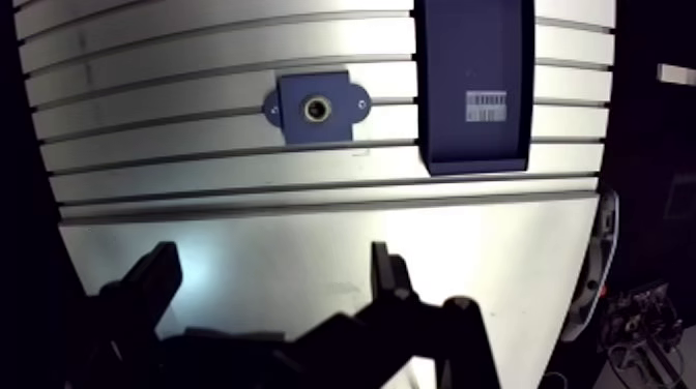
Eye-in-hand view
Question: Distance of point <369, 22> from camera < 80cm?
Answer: yes

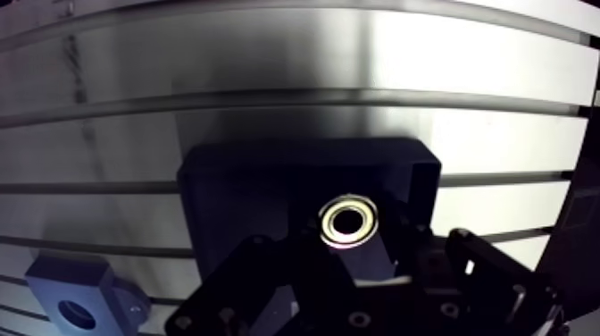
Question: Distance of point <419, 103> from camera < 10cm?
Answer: no

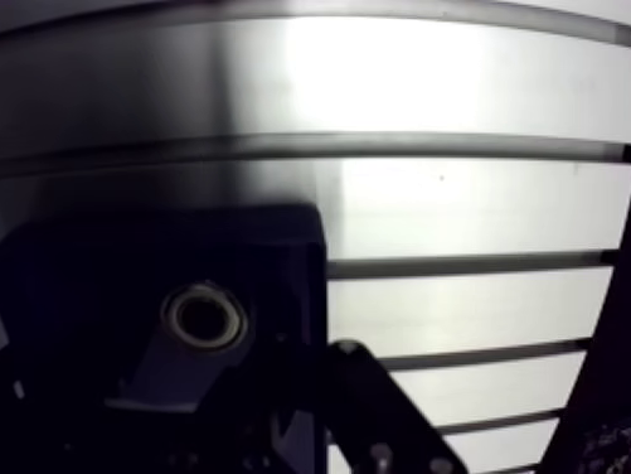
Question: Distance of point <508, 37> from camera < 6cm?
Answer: no

